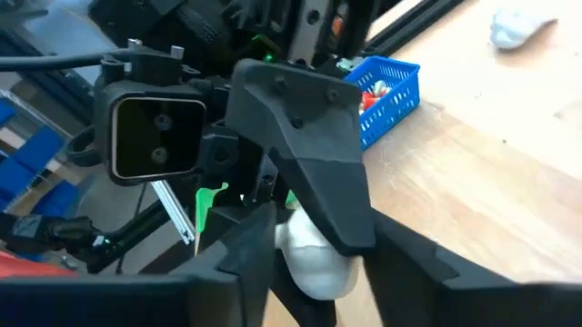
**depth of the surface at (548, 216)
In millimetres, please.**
235

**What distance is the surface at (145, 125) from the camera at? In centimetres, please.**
12.7

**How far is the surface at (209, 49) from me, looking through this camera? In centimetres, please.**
18.8

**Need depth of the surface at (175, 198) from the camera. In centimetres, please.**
53.0

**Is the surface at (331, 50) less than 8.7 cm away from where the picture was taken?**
no

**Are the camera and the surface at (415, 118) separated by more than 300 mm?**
yes

